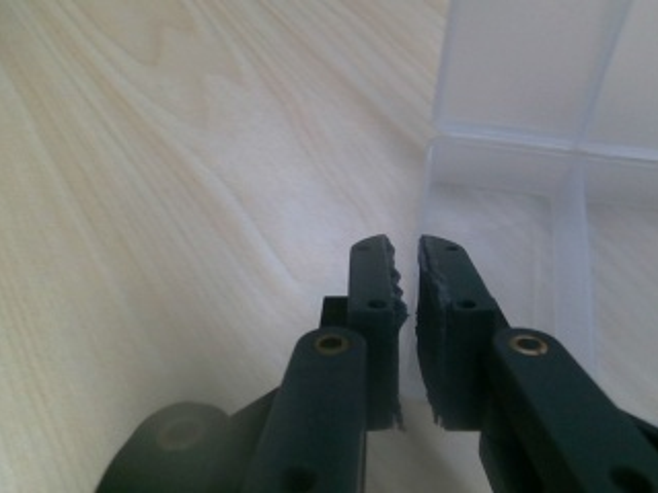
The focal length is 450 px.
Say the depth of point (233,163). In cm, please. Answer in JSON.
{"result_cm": 16}
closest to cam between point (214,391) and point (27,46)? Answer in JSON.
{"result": "point (214,391)"}
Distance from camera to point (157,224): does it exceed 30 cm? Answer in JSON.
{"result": false}
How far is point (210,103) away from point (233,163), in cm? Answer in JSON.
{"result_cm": 3}
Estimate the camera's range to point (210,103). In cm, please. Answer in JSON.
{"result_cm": 17}
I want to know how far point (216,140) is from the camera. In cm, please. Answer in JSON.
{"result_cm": 16}
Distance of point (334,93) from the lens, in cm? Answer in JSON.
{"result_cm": 17}
